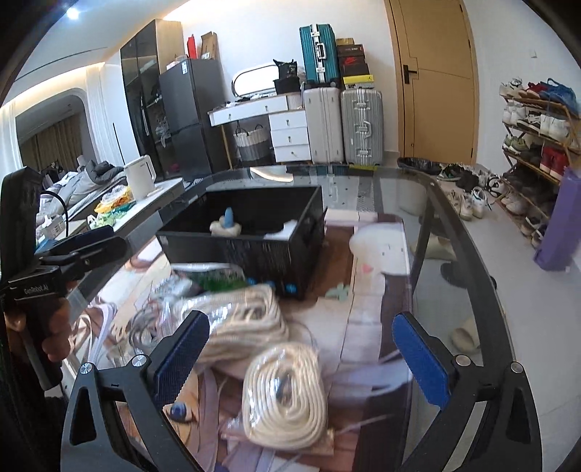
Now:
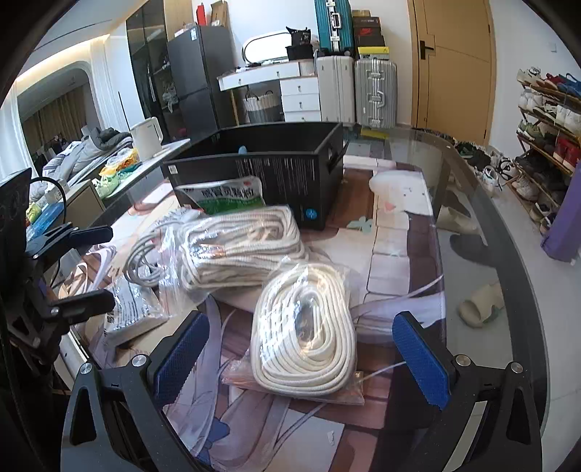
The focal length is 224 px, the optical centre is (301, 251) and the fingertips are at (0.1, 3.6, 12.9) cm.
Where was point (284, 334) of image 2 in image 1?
[268, 402]
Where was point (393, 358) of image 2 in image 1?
[360, 417]
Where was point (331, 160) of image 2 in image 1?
[310, 230]
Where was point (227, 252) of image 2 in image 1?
[217, 332]
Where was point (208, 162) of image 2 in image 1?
[196, 238]
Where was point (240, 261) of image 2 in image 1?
[229, 340]
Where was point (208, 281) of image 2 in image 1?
[204, 356]
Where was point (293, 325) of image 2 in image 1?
[275, 396]
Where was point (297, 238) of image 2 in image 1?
[278, 316]
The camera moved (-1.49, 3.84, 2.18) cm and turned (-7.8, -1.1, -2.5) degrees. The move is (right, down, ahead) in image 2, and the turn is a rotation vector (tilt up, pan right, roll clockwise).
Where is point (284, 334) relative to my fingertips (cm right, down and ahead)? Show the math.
Same point in image 1: (268, 402)
Lens distortion: too large to triangulate
Depth by eye ≈ 11.6 cm
Right of the camera ≈ -0.9 cm
Down from the camera ≈ 4.5 cm
From the fingertips = (right, down, depth) - fingertips = (-0.9, 4.5, 11.6) - (0.1, 3.6, 12.9) = (-1.0, 0.9, -1.3) cm
Between the fingers? yes
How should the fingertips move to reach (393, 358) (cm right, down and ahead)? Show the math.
Same point in image 1: (360, 417)
Lens distortion: significant, but it mostly cancels in the depth
With the camera's turn undone = (360, 417) rotated by (7.8, 1.1, 2.5) degrees = (353, 377)
Disparity in x = 353 - 393 = -40 px
Pixels from centre = 353 - 301 = 52 px
Depth = (focal length * move right - pixels from centre * move ahead) / disparity = (224 * (-1.49) - 52 * 2.18) / (-40) = (-333.76 - 113.36) / (-40) = -447.12 / (-40) = 11.2 cm
Right of the camera ≈ 5.4 cm
Down from the camera ≈ 6.3 cm
From the fingertips = (right, down, depth) - fingertips = (5.4, 6.3, 11.2) - (0.1, 3.6, 12.9) = (5.3, 2.7, -1.7) cm
Between the fingers? no
